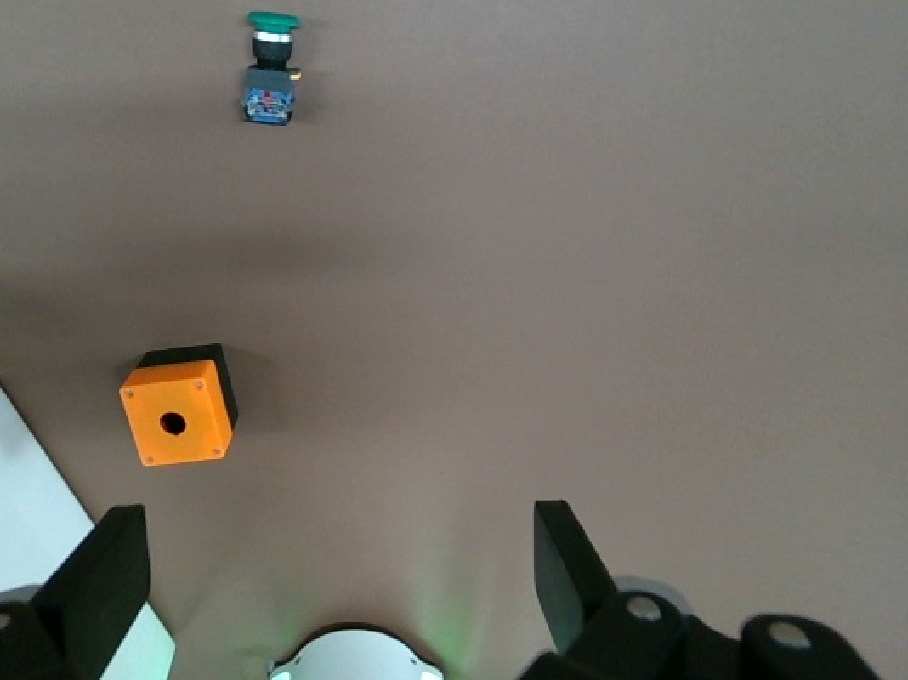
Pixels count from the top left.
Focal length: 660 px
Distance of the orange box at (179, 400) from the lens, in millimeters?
Maybe 535 millimeters.
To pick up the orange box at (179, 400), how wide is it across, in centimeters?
About 9 centimeters.
